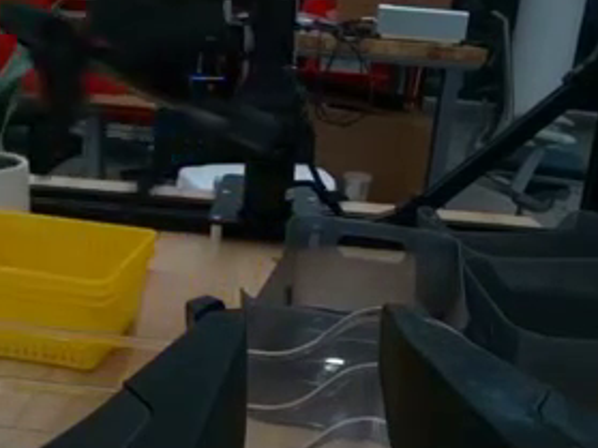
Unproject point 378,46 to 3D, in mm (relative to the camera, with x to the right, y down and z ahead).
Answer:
(273, -620, 2434)

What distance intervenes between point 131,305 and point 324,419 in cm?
17.1

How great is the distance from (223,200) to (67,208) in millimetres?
176

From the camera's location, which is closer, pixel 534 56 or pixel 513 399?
pixel 513 399

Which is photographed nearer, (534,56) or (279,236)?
(279,236)

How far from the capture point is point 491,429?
0.225 ft

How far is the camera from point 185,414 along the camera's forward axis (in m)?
0.069

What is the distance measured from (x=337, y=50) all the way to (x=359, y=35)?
9.1cm

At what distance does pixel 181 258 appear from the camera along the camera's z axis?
2.345ft

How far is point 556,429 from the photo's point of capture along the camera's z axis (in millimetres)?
68

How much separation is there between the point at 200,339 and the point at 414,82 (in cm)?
277.2

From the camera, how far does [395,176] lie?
8.982 feet

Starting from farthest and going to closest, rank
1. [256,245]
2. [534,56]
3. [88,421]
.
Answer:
[534,56] > [256,245] > [88,421]

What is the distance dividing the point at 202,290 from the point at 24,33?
304 mm

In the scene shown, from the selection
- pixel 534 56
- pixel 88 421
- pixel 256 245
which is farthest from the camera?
pixel 534 56

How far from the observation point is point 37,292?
1.512 feet

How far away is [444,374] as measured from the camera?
80mm

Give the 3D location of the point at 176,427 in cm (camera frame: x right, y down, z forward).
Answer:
(-1.2, 2.0, 6.6)

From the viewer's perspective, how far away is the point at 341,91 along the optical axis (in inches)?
108.80

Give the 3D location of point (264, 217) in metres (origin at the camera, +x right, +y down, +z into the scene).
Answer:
(-0.039, -0.007, 0.766)

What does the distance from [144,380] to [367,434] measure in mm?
403

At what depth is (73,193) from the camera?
811mm
